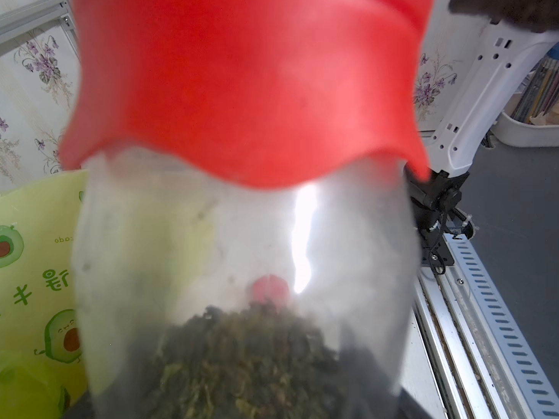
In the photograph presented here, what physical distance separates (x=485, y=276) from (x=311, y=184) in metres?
0.552

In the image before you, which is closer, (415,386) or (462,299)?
(415,386)

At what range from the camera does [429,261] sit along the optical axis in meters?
0.509

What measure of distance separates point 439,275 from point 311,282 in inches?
19.71

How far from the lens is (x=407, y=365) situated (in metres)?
0.416

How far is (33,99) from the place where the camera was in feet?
1.604

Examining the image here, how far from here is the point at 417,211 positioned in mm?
495

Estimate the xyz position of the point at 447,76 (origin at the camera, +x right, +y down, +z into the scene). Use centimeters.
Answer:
(40.4, -30.6, 69.3)

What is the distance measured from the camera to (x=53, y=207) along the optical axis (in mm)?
256

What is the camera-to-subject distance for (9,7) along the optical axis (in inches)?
17.14

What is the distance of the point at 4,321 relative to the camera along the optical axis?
244 millimetres

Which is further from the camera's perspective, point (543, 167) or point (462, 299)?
point (543, 167)

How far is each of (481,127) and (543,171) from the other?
1.334 ft

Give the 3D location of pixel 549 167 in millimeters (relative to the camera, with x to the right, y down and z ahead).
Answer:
(589, -88, 657)

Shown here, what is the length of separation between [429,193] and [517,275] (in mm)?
211

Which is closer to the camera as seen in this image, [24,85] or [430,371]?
[430,371]

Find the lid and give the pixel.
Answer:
(249,80)

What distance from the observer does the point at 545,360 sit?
425mm
